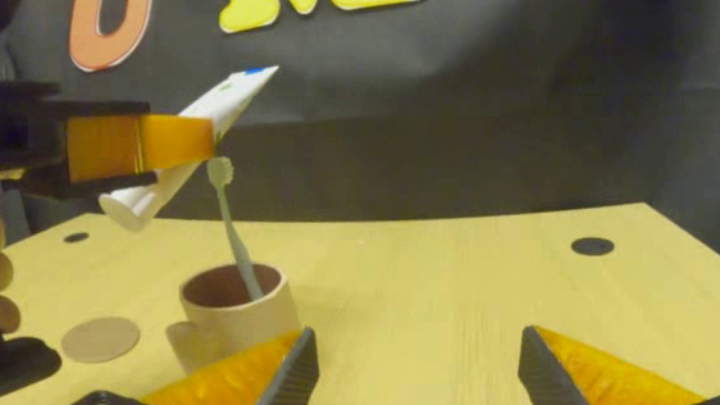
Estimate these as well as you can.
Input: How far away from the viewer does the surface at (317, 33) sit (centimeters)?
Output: Estimated at 55.3 cm.
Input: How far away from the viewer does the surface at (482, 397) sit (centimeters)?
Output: Estimated at 24.5 cm.
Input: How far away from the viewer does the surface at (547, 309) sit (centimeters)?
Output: Estimated at 33.3 cm.
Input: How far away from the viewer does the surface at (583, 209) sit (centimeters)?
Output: Estimated at 54.5 cm.
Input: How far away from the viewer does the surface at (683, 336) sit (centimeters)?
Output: Estimated at 23.9 cm.
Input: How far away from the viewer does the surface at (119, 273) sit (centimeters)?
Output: Estimated at 48.9 cm.
